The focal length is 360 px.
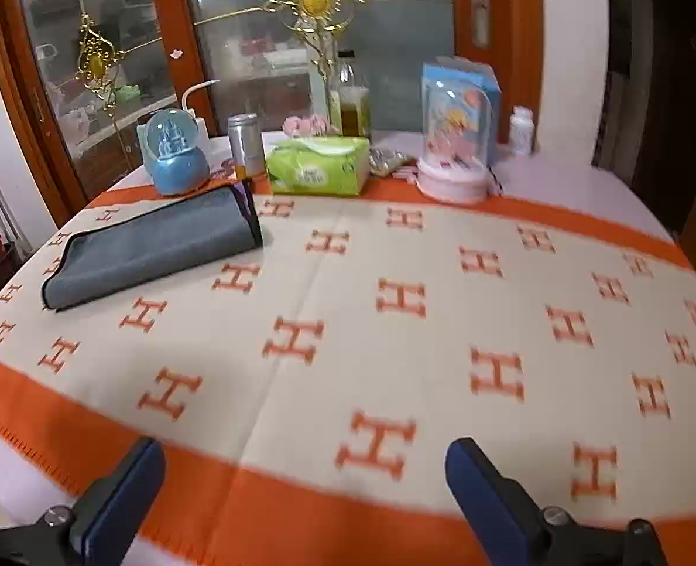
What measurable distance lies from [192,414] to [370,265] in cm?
22.9

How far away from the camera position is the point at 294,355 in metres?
0.289

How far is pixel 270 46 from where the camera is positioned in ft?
2.363

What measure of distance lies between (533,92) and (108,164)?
1.308 m

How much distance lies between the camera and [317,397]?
257mm

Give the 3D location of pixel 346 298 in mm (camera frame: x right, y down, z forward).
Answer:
(-2, 15, 340)

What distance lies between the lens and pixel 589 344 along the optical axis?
28.8cm

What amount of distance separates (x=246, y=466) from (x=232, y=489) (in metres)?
0.020

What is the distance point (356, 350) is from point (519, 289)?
189 mm

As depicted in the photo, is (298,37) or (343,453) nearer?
(343,453)

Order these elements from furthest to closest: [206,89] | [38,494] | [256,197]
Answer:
[206,89], [256,197], [38,494]

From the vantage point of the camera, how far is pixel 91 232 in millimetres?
467

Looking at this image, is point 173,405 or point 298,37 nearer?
point 173,405

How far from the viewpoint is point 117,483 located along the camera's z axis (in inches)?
2.73

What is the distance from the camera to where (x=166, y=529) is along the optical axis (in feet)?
0.567

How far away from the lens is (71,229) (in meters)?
0.533

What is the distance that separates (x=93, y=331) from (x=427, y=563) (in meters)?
0.385

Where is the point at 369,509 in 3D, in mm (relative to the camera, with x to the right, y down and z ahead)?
(17, 139, 191)

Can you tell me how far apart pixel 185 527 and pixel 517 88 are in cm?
89.2

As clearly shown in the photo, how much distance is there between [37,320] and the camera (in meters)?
0.340

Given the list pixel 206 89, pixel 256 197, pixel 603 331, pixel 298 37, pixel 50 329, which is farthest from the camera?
pixel 206 89

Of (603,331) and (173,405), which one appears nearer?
(173,405)

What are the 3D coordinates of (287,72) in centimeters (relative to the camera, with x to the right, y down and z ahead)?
(-13.1, -52.6, 76.8)
